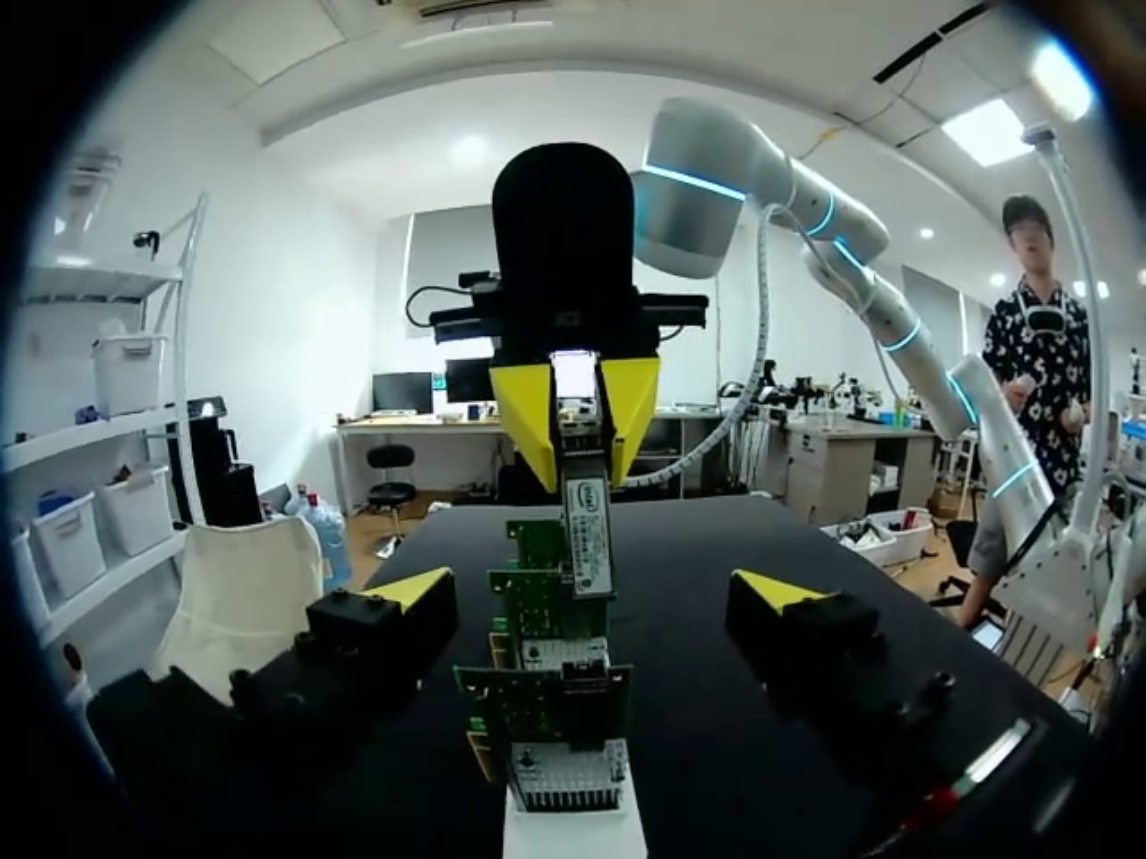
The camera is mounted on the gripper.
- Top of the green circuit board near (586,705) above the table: 154 millimeters
